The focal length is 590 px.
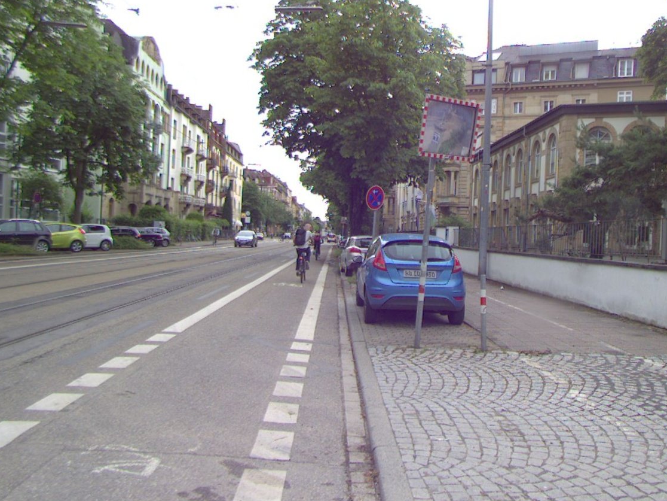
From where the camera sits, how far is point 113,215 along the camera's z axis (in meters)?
53.8

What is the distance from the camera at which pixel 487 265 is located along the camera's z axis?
63.1 feet

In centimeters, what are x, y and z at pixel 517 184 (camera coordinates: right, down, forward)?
(1142, -395, 3561)

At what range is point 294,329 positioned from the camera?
869 centimetres

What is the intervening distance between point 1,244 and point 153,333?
2064 centimetres

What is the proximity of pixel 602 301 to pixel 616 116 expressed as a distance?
1994cm

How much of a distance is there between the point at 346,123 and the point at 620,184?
37.1 feet

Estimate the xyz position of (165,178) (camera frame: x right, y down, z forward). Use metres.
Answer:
(-20.35, -8.55, 73.76)

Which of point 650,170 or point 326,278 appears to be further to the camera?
point 650,170

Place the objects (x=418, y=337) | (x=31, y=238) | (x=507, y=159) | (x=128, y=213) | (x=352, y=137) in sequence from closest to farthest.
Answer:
(x=418, y=337) < (x=352, y=137) < (x=31, y=238) < (x=507, y=159) < (x=128, y=213)

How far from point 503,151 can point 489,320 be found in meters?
31.4

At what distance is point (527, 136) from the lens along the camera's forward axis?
33.9 metres

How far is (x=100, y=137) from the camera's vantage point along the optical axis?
34763mm

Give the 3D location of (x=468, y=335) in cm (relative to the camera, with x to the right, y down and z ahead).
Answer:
(195, 117, 836)

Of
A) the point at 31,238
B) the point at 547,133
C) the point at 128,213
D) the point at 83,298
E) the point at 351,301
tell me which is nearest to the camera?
the point at 83,298

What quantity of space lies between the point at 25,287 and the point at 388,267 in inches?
293

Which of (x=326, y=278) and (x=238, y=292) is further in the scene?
(x=326, y=278)

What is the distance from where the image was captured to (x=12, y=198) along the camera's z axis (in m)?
43.7

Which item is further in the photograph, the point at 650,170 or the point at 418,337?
the point at 650,170

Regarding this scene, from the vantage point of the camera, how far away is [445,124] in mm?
7316

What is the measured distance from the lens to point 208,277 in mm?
16283

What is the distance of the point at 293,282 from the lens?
16352 millimetres

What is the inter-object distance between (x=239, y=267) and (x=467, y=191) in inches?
1261
